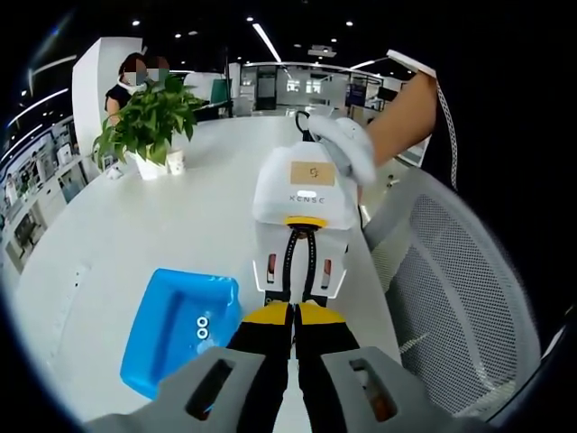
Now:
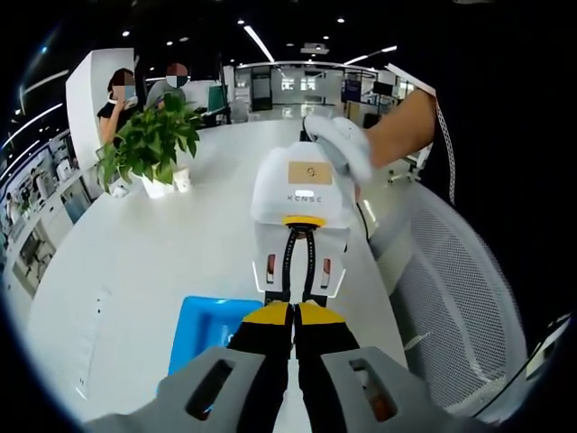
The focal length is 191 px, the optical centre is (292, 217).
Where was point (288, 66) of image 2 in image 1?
[295, 67]
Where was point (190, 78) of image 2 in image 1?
[195, 70]
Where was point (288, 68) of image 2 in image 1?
[295, 69]
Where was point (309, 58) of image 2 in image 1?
[316, 60]
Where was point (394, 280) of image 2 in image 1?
[390, 273]
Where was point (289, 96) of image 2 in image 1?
[294, 98]
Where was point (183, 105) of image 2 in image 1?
[183, 88]
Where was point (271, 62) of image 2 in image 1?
[278, 62]
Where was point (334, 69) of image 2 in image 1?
[340, 72]
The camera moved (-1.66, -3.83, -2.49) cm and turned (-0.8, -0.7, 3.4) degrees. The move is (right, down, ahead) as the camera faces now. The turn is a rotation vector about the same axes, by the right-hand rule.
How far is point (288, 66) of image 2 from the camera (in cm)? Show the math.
Same point in image 1: (295, 67)
Lens distortion: too large to triangulate
Depth: about 439.5 cm
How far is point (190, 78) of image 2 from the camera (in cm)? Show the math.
Same point in image 1: (195, 70)
Lens distortion: too large to triangulate
Depth: about 103.8 cm
